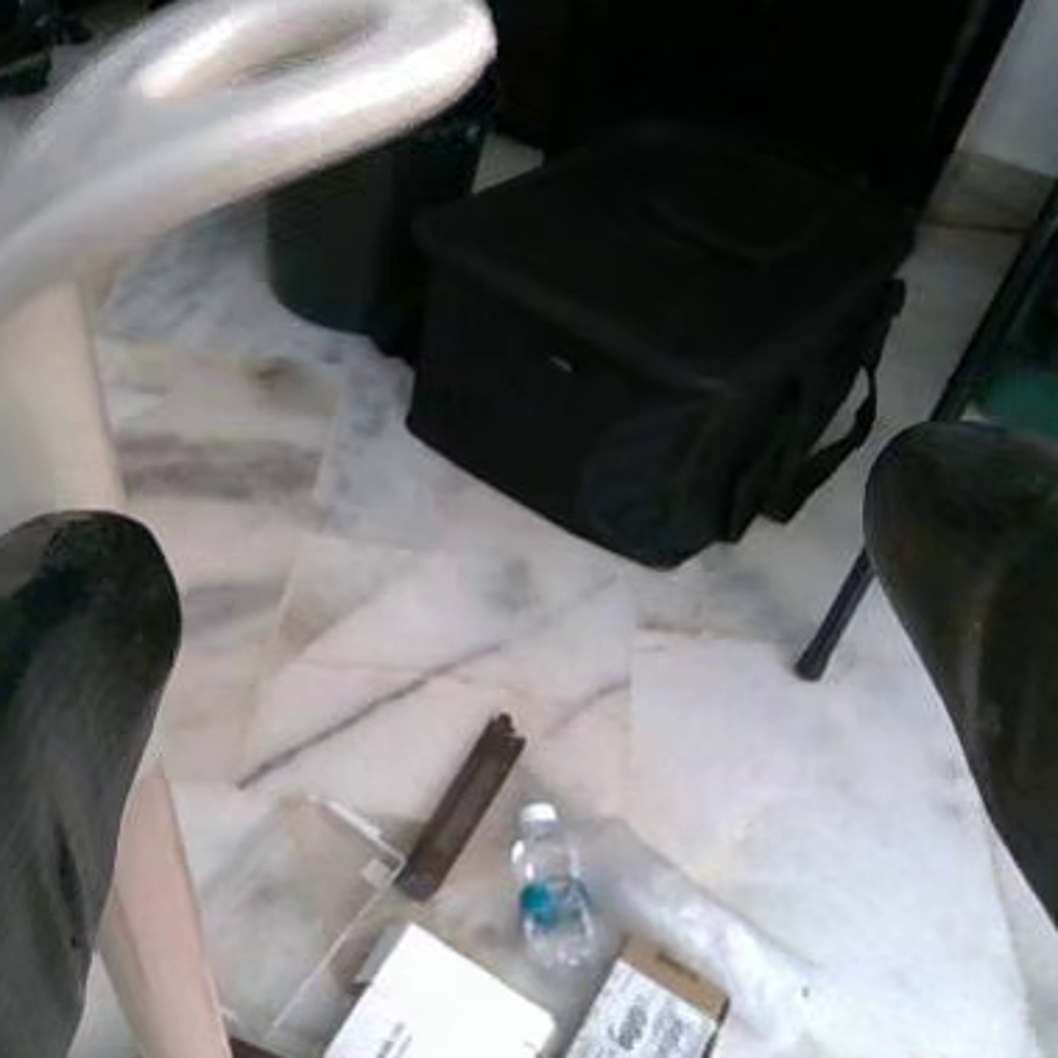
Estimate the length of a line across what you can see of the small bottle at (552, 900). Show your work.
True size ≈ 12.3 cm
Opposite edges: (528, 804), (569, 967)
Size in the image = sqrt((569 - 528)^2 + (967 - 804)^2) = 168 px
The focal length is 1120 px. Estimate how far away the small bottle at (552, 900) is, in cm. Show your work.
Distance from the camera = focal length * true size / size in the image = 1120 * 12.3 / 168 = 82.0 cm
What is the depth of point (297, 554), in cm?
105.2
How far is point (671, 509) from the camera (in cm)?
103.2
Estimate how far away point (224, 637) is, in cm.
97.7
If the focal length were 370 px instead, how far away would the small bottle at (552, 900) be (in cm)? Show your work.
Distance from the camera = focal length * true size / size in the image = 370 * 12.3 / 168 = 27.1 cm
